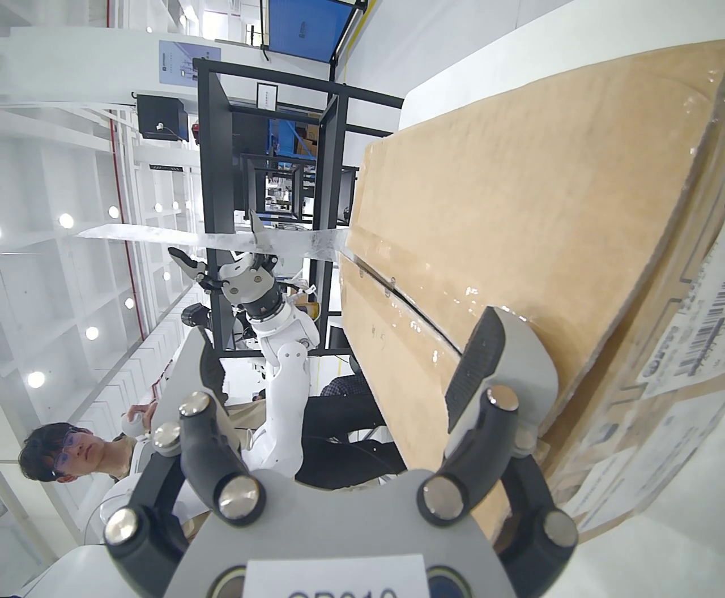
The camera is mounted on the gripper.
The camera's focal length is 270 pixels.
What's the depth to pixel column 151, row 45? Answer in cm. Looks like 268.3 cm.
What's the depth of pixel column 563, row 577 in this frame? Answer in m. 0.235 m, roughly.
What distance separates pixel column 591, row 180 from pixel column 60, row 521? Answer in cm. I get 422.5 cm.
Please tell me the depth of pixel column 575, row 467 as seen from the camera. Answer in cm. About 10.2 cm.
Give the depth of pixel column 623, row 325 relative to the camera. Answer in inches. Its depth is about 3.1 in.
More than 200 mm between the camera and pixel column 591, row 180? Nope
